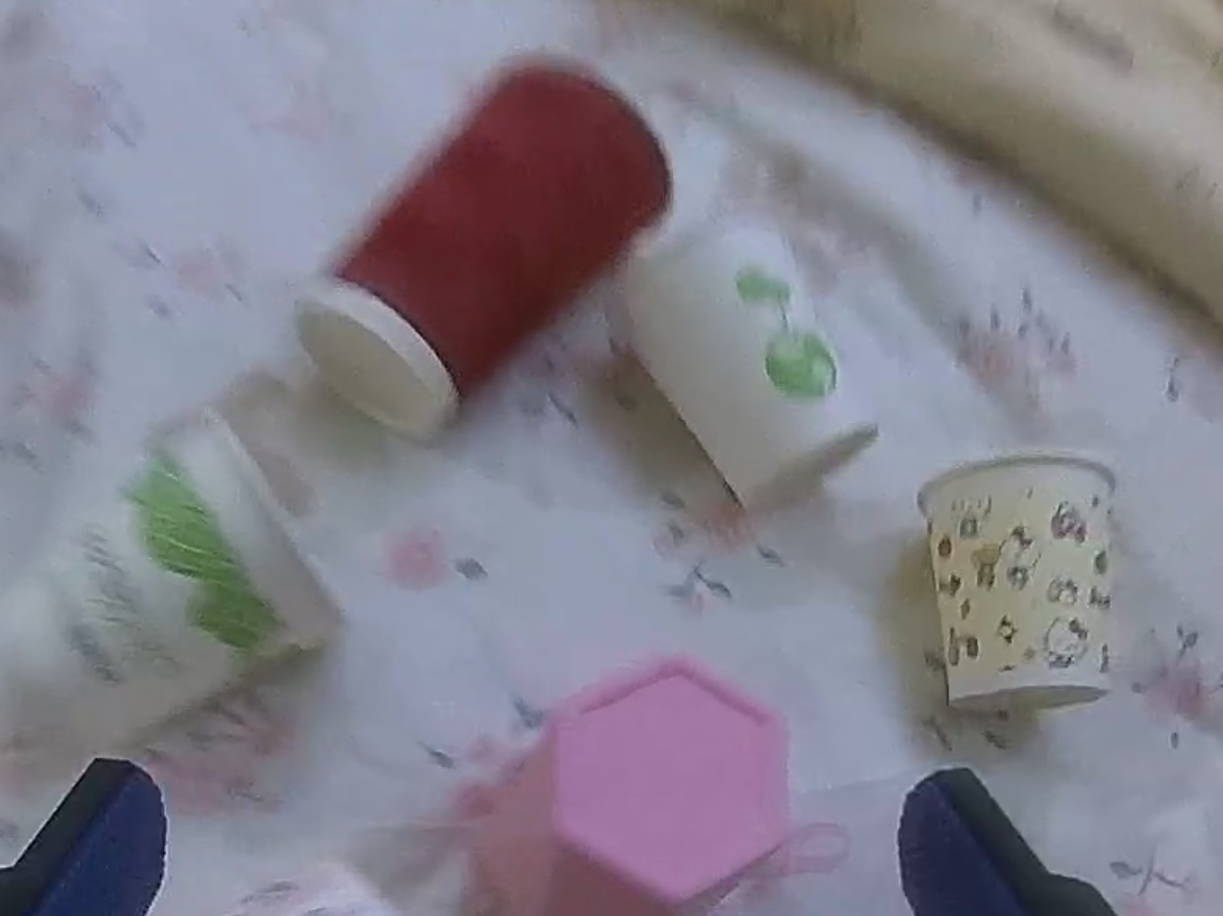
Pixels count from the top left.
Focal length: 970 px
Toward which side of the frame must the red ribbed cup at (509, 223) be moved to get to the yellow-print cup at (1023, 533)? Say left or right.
right

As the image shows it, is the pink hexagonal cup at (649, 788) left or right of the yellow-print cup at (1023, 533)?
left

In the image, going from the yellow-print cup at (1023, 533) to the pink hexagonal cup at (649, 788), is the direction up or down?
down

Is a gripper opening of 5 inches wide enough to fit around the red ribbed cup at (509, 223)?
Yes.

